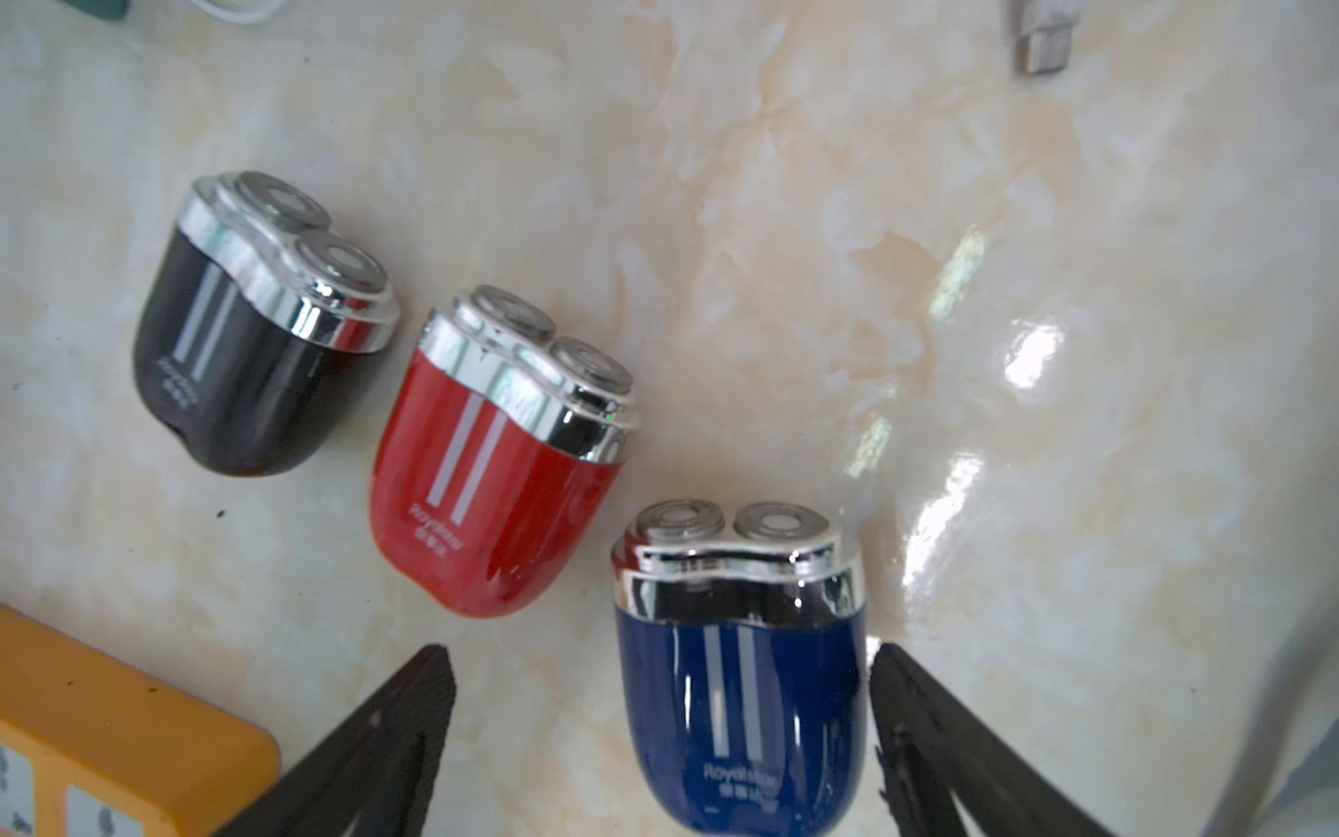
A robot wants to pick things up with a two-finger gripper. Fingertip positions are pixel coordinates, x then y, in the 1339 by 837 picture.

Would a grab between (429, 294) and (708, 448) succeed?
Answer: Yes

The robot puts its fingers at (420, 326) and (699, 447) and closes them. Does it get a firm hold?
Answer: Yes

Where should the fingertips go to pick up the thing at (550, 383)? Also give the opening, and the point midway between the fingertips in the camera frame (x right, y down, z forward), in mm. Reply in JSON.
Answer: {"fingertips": [[457, 278], [525, 613]], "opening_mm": 89, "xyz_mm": [-47, 11, 130]}

